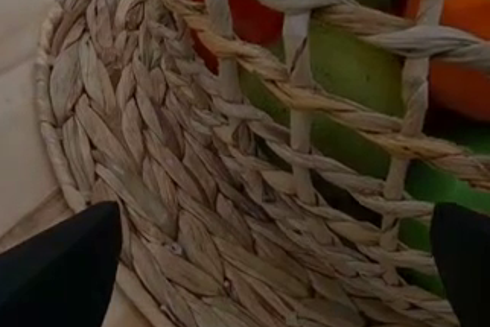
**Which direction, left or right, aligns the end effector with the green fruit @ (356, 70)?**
right

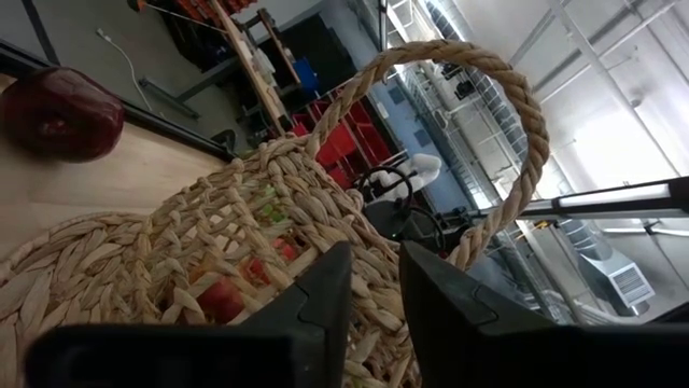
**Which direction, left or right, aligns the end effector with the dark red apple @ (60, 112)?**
left

